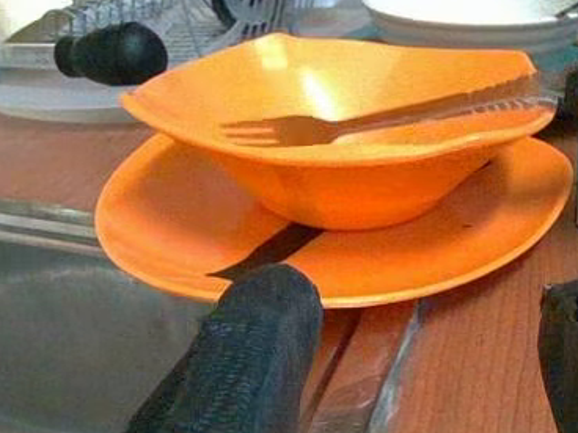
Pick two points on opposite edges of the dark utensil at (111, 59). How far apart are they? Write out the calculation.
Real size: about 4.0 cm
Endpoints: (104, 29), (118, 85)
Size in pixels = sqrt((118 - 104)^2 + (85 - 29)^2) = 58 px
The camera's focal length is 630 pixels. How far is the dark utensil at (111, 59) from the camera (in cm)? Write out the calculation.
Distance from the camera = focal length * real size / size in pixels = 630 * 4.0 / 58 = 43.4 cm
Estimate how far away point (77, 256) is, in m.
0.297
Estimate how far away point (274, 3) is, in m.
0.589
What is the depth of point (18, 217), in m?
0.325
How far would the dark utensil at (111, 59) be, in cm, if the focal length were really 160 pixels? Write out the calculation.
Distance from the camera = focal length * real size / size in pixels = 160 * 4.0 / 58 = 11.0 cm
